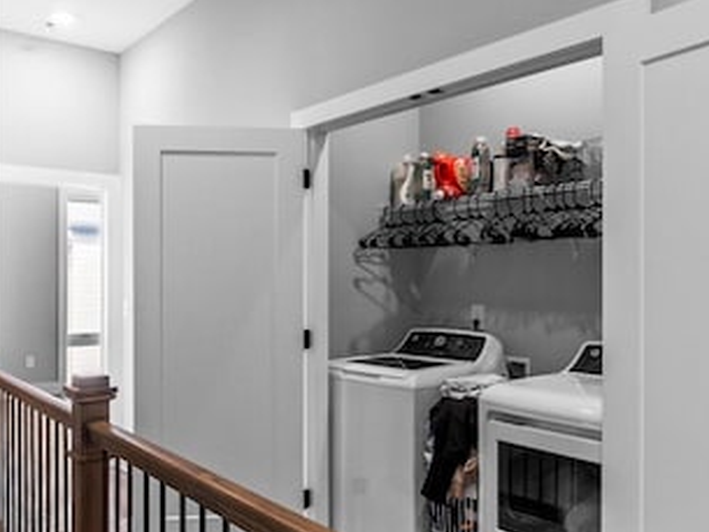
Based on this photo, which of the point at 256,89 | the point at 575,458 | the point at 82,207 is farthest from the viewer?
the point at 82,207

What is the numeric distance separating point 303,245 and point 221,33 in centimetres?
139

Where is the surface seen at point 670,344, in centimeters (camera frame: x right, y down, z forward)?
(75, 19, 172)

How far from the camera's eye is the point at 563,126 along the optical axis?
3609 millimetres

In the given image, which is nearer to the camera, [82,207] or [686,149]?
[686,149]

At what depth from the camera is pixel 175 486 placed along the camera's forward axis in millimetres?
1468

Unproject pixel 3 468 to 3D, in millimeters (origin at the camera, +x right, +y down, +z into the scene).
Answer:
(-1452, 837, 2930)

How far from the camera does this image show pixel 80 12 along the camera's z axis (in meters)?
4.21

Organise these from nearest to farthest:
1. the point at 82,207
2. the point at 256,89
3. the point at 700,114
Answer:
the point at 700,114, the point at 256,89, the point at 82,207

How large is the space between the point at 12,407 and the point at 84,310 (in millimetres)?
2029

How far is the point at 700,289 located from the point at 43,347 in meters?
4.07

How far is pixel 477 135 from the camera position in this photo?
4.03m

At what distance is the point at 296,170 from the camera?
3.15 metres

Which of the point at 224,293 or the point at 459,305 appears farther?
the point at 459,305

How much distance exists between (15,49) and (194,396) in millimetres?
2783

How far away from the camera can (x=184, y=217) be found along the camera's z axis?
3.07m

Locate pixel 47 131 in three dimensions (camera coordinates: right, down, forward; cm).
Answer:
(-197, -86, 461)

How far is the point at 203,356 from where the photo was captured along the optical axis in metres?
3.07

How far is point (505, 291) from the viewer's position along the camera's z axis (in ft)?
12.3

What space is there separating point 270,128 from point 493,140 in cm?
131

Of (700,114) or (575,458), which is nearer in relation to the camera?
(700,114)

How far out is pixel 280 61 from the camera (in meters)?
3.37

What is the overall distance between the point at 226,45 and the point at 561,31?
86.5 inches
